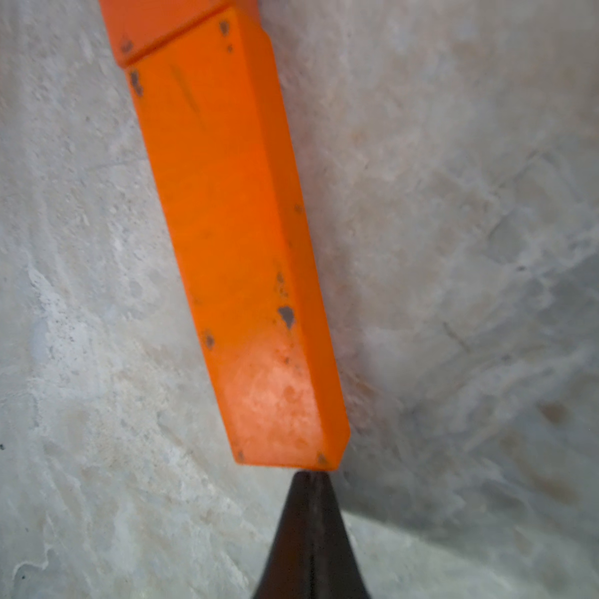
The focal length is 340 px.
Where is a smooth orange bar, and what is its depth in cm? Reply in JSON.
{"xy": [204, 86], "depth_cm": 6.4}
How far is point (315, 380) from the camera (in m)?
0.072
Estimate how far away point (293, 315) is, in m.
0.069
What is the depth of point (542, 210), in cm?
6.2
